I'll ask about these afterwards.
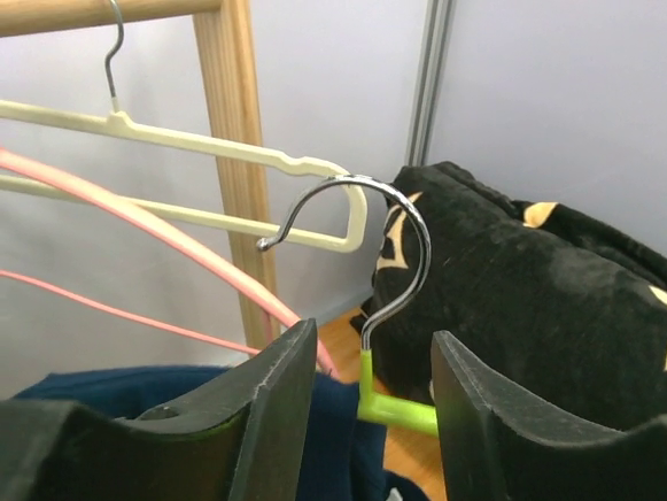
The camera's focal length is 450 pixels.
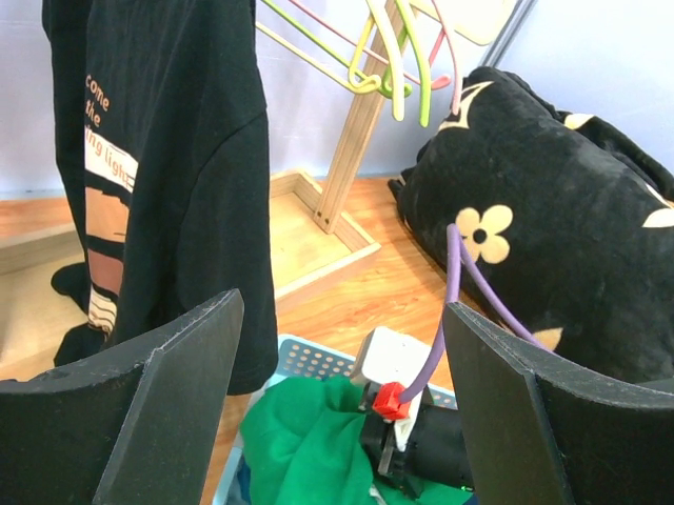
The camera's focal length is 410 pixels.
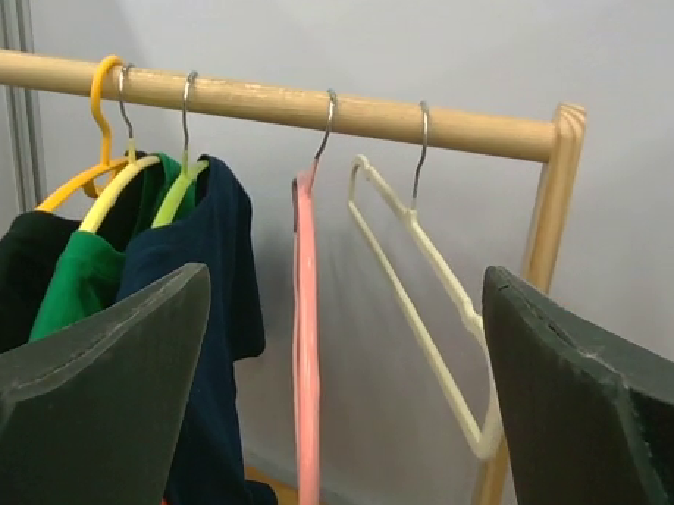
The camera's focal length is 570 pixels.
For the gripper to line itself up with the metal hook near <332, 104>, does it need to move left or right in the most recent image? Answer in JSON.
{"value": "left"}
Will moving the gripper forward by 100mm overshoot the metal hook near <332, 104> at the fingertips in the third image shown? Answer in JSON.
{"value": false}
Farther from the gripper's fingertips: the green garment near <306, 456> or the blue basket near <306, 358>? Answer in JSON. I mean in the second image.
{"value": "blue basket"}
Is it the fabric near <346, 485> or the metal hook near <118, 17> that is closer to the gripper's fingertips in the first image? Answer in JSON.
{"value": "fabric"}
